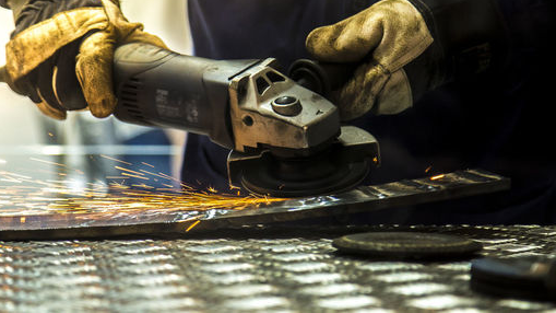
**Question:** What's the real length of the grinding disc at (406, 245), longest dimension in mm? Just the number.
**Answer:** 106

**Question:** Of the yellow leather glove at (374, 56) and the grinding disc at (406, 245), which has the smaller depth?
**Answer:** grinding disc

